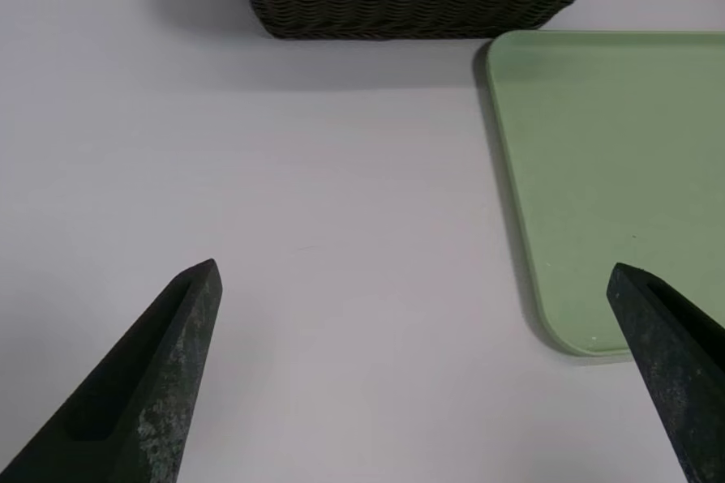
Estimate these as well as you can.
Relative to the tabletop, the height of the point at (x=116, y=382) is twenty-three centimetres.
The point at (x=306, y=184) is zero centimetres above the tabletop.
